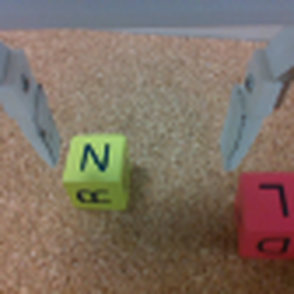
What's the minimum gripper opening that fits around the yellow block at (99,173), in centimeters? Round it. 4
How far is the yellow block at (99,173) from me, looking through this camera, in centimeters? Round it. 22
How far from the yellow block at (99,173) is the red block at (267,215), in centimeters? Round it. 10
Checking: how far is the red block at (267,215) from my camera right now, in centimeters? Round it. 20
